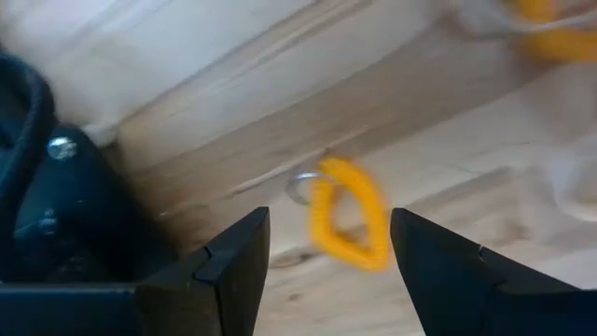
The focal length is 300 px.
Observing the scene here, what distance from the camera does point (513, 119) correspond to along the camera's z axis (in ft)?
0.429

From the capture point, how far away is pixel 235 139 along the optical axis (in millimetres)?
145

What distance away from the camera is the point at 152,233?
0.148 m

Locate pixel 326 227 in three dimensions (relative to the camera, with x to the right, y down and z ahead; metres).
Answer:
(0.013, 0.029, 0.154)

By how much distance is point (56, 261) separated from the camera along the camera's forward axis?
0.130 m

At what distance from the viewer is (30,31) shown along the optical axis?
0.134 m

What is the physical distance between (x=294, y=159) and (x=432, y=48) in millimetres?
76

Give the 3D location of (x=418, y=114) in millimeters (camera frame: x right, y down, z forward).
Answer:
(52, -25, 134)

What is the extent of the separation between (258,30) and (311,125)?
0.046 m

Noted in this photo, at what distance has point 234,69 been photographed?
0.133m

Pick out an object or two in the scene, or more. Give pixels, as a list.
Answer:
- small metal ring (300, 187)

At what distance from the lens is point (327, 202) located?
0.150 metres

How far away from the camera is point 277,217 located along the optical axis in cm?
15.9

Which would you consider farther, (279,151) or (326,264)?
(326,264)

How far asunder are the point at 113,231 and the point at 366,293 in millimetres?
137

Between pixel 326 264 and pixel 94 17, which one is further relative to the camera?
pixel 326 264

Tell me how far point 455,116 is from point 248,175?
0.100 metres

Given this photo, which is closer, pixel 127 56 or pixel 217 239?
pixel 217 239
